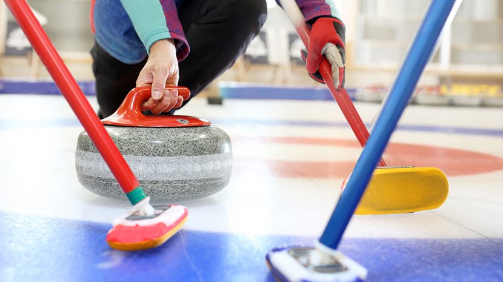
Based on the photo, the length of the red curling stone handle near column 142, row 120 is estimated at 0.7 feet.
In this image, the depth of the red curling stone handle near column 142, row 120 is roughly 5.0 feet.
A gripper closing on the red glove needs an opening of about 0.3 feet.
